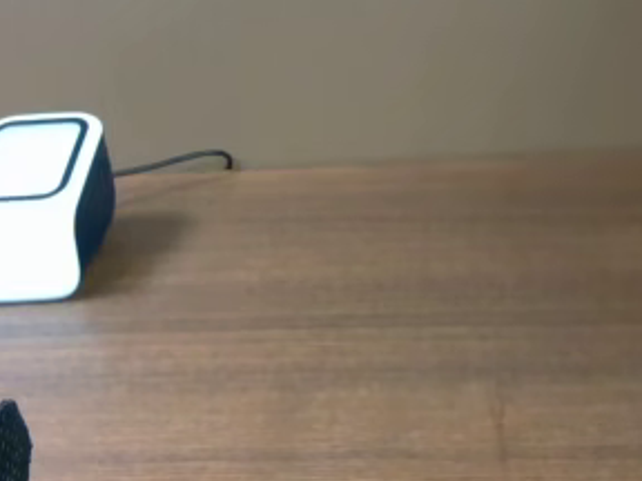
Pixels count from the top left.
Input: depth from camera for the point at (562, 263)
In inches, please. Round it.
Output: 18in
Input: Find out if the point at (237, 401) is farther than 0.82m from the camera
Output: no
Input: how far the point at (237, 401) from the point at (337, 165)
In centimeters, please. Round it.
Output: 30cm
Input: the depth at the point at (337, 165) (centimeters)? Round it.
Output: 65cm
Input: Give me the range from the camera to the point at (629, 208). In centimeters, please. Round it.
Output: 53cm
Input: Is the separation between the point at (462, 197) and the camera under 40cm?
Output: no
